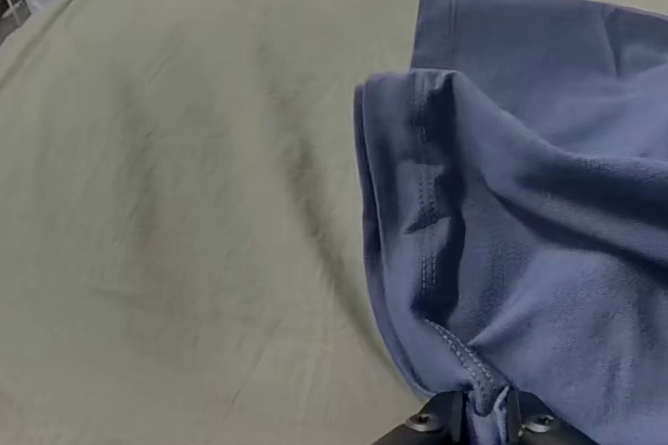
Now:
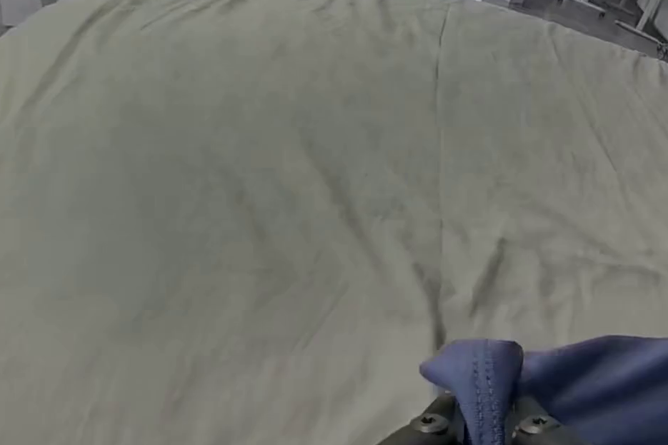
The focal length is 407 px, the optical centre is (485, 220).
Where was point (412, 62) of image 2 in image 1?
out of view
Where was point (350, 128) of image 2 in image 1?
[345, 9]
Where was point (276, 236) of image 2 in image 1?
[178, 204]
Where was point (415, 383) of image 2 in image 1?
out of view
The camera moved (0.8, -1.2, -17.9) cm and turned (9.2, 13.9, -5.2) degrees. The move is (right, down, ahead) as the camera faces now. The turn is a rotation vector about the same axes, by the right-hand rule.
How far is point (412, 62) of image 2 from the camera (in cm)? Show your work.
In image 1: out of view, so can't triangulate
Depth: about 54.7 cm
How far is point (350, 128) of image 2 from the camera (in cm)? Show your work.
In image 1: (345, 9)
Lens distortion: too large to triangulate
Depth: about 39.4 cm
